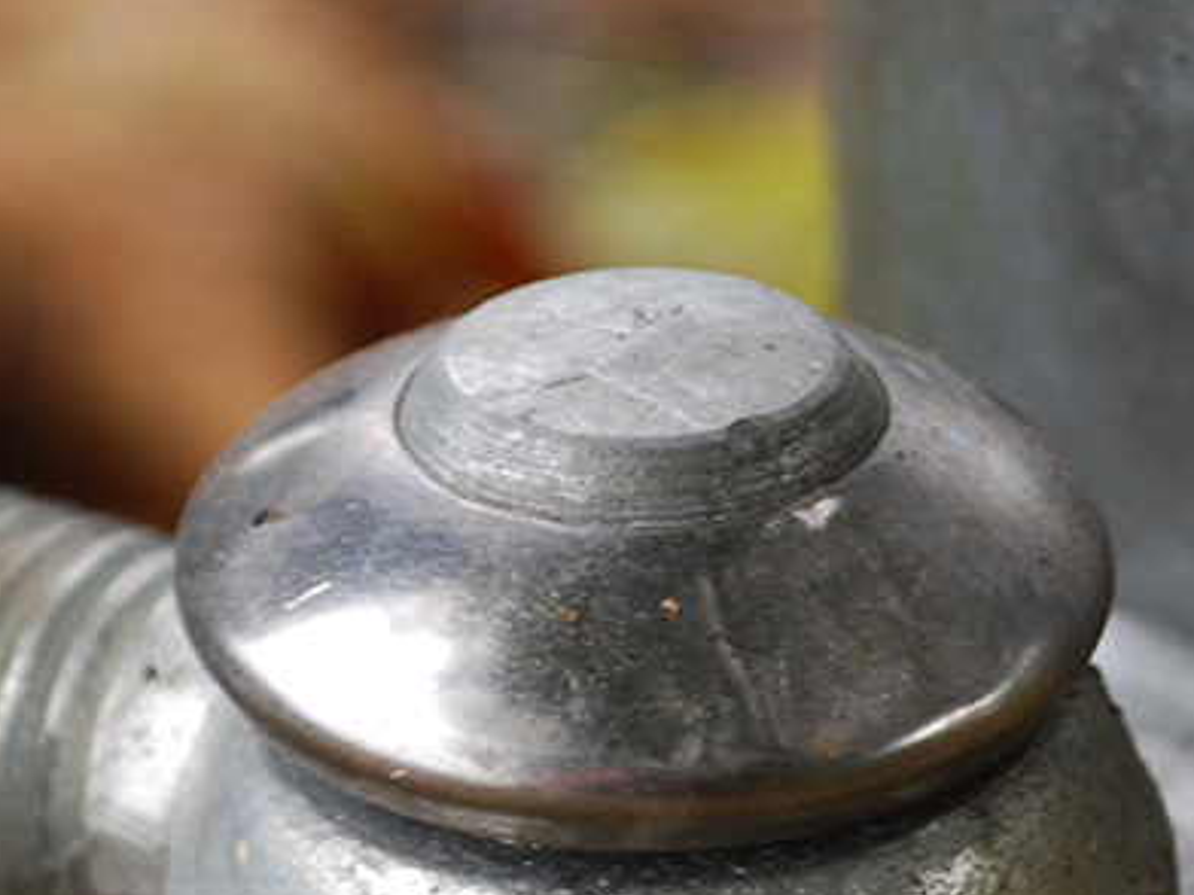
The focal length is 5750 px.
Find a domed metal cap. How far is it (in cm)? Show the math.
Pixel: (647, 570)
Edges: (181, 561), (1104, 570)
Span in the image = √((1104 - 181)² + (570 - 561)²) = 923 px
Real span ≈ 3.5 cm
Distance = focal length · real span / span in the image = 5750 · 3.5 / 923 = 21.8 cm
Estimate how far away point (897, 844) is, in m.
0.218
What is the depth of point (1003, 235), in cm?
26.1
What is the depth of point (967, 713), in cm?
21.5
